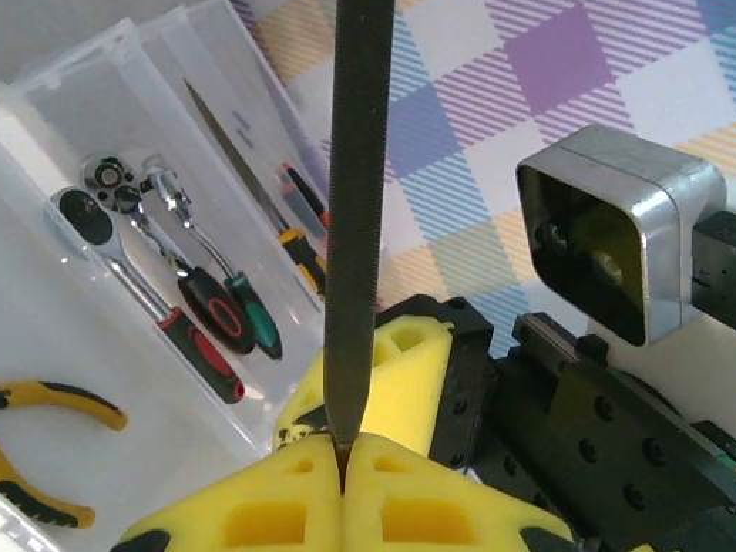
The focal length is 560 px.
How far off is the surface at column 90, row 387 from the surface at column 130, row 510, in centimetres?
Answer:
8
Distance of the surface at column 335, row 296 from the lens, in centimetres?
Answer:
8
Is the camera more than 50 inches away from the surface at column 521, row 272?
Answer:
no
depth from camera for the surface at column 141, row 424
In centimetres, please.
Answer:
36
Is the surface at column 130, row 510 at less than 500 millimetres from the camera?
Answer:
yes
